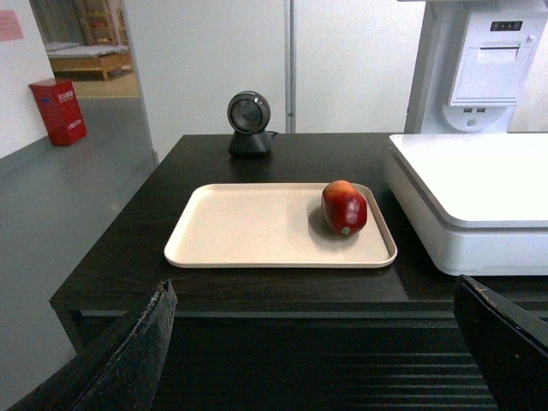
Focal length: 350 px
What's the range from the camera to pixel 247,243 in inches? Answer in a sentence. -> From the look of it, pixel 247,243 is 18.8 inches from the camera.
Give the pixel coordinates of the mango. -> 344,206
For this image, determine the depth of pixel 297,304. Report lengths in inches. Answer in a sentence. -> From where the picture was taken, pixel 297,304 is about 15.2 inches away.
